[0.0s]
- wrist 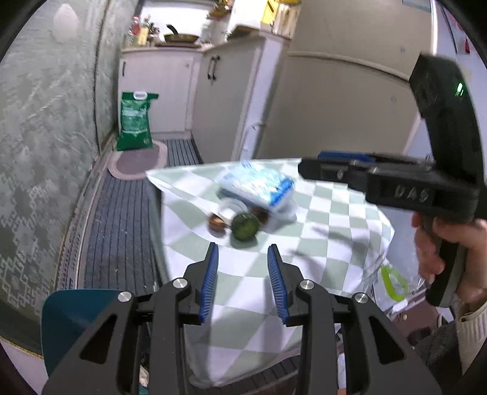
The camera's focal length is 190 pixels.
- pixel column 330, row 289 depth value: 132 millimetres
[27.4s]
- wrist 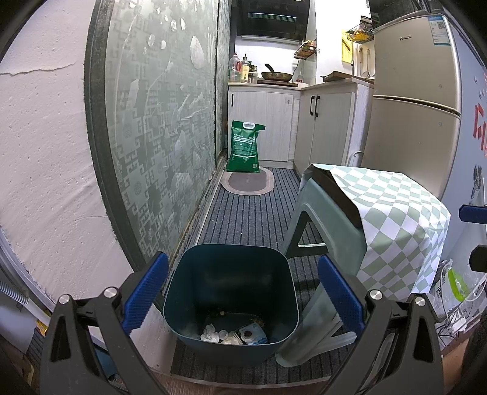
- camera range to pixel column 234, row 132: 1407 millimetres
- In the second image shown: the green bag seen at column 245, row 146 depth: 1432 millimetres
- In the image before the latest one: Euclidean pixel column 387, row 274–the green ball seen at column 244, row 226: 520 millimetres
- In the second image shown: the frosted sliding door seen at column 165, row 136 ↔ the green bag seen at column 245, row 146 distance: 1063 millimetres
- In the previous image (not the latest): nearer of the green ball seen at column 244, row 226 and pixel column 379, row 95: the green ball seen at column 244, row 226
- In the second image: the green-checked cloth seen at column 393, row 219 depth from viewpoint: 200 millimetres
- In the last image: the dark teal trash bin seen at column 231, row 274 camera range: 429 millimetres
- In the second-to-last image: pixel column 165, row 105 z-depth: 1147 millimetres
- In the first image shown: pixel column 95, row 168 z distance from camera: 700 millimetres
